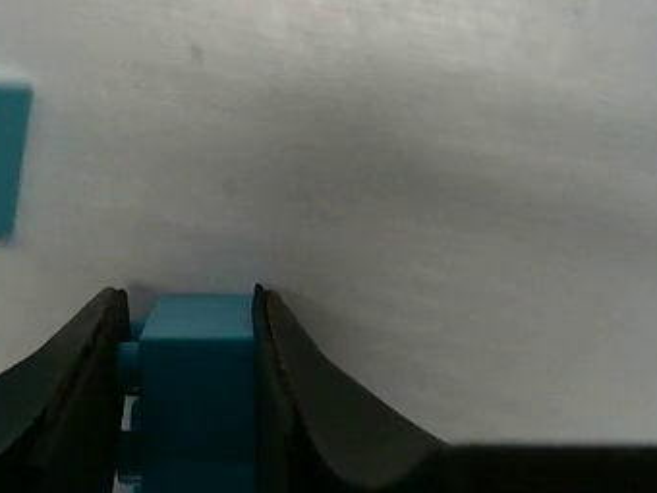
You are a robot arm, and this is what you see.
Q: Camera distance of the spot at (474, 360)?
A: Around 0.152 m.
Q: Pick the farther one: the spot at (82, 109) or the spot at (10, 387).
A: The spot at (82, 109).
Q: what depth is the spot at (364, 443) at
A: Around 0.079 m.
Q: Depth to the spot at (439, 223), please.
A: Around 0.147 m.
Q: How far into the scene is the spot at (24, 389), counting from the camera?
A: Around 0.090 m.
